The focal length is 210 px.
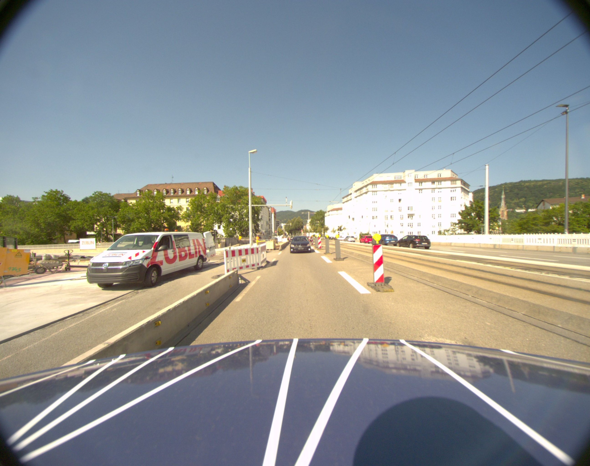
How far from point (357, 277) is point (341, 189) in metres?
19.3

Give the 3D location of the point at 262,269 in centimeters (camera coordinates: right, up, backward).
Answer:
(-158, -163, -976)

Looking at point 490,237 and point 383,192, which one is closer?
point 490,237

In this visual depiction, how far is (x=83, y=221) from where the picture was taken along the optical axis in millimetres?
59096

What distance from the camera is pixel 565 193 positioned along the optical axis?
17.6 metres

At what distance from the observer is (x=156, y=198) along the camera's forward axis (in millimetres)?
61401

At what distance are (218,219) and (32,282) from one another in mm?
49441

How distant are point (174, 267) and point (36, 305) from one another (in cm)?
363

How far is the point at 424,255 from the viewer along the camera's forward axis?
13.4 m

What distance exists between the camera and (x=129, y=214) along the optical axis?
5848 cm

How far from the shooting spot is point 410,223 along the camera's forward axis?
71181 millimetres

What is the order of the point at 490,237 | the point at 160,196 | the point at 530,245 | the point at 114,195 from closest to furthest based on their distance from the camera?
the point at 530,245 → the point at 490,237 → the point at 160,196 → the point at 114,195

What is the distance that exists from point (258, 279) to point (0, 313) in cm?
668

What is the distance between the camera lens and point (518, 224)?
5042cm

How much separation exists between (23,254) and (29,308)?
14.4 feet

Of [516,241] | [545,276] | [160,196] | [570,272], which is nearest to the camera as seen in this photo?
[545,276]

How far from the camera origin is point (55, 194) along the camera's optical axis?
204 feet

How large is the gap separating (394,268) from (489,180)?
26258 millimetres

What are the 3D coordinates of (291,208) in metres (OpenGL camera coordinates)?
(-0.60, 3.31, -25.63)

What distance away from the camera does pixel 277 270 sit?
31.9ft

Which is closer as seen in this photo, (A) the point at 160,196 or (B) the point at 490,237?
(B) the point at 490,237

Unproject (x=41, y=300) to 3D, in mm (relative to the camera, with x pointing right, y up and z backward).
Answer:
(-8010, -2029, -6513)
